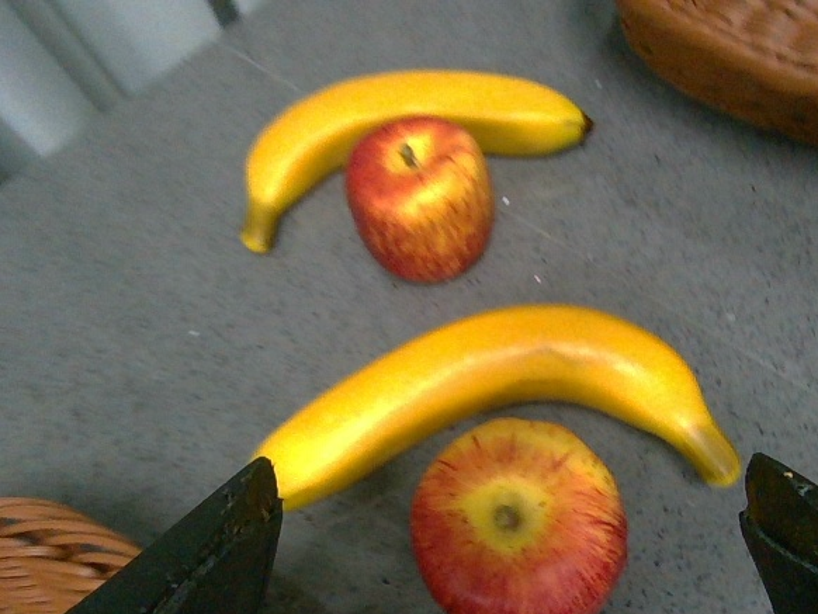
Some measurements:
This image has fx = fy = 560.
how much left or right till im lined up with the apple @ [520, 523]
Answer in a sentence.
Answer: To line the gripper up with the apple @ [520, 523], it needs to move 13 millimeters right.
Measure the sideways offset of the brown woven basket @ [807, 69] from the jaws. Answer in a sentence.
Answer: To be in line with the brown woven basket @ [807, 69], the fingertips should slide 149 millimeters right.
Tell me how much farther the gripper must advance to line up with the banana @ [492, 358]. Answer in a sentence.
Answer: Only counting the approach direction, the banana @ [492, 358] is forward of the fingertip plane by 110 millimeters.
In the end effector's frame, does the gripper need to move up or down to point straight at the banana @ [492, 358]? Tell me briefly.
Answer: Move the gripper down.
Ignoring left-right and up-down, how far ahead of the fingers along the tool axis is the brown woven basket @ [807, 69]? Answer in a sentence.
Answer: Counting only the direction the gripper points, the brown woven basket @ [807, 69] is ahead of the jaw tips by 196 millimeters.
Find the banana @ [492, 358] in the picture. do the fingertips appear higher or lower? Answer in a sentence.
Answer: The fingertips are lower in the picture.
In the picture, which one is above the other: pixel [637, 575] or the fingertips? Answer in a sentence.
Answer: In the picture, the fingertips are above pixel [637, 575].
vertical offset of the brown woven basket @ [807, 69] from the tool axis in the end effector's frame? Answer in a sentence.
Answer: In the wrist view, the vertical jog that puts the tool tip in line with the brown woven basket @ [807, 69] is 52 millimeters up.
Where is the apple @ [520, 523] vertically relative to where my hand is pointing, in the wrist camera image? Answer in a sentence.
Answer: The gripper's vertical error to the apple @ [520, 523], expressed in its own frame, is 62 millimeters down.
